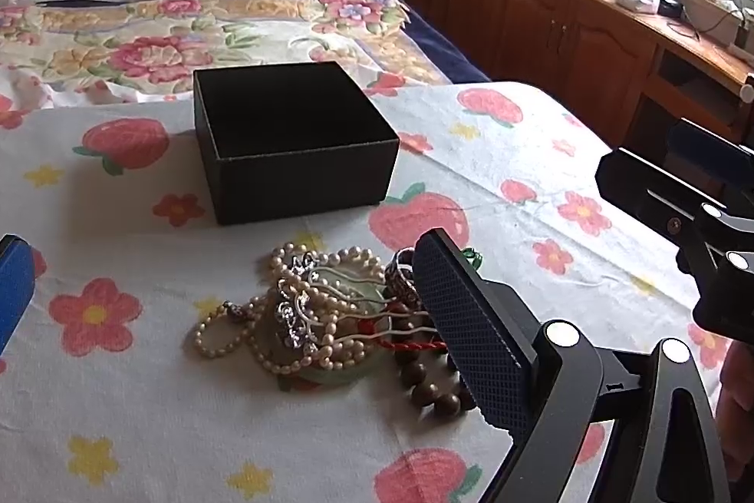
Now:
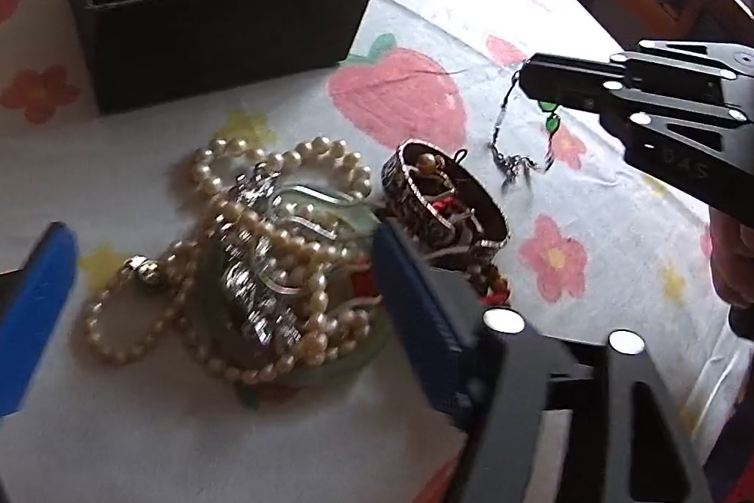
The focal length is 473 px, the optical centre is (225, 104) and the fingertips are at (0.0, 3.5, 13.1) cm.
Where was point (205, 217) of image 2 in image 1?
[274, 284]
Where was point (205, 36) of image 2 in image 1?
[287, 182]
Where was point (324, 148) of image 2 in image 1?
[356, 254]
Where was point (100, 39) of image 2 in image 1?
[222, 180]
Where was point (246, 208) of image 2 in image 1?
[295, 275]
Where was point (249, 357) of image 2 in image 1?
[287, 359]
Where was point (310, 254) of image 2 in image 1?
[329, 303]
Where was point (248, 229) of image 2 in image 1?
[295, 285]
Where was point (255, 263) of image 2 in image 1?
[296, 304]
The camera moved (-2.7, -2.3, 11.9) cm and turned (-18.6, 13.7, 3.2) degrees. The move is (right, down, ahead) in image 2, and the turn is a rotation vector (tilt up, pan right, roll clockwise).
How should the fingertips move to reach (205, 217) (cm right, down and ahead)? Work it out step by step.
In image 1: (274, 284)
Lens distortion: too large to triangulate
Estimated depth ≈ 15.3 cm
Right of the camera = (x − centre x) × depth ÷ focal length = (205 − 225) × 15.3 ÷ 473 = -0.6 cm
Down from the camera = (y − centre y) × depth ÷ focal length = (217 − 104) × 15.3 ÷ 473 = 3.7 cm
From the fingertips = (right, down, depth) − fingertips = (-0.6, 3.7, 15.3) − (0.0, 3.5, 13.1) = (-0.6, 0.2, 2.2) cm
Between the fingers? no
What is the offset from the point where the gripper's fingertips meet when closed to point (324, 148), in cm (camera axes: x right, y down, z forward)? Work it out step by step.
In image 1: (356, 254)
Lens distortion: too large to triangulate
Estimated depth ≈ 19.3 cm
Right of the camera = (x − centre x) × depth ÷ focal length = (324 − 225) × 19.3 ÷ 473 = 4.0 cm
Down from the camera = (y − centre y) × depth ÷ focal length = (148 − 104) × 19.3 ÷ 473 = 1.8 cm
From the fingertips = (right, down, depth) − fingertips = (4.0, 1.8, 19.3) − (0.0, 3.5, 13.1) = (4.0, -1.7, 6.2) cm
Between the fingers? no
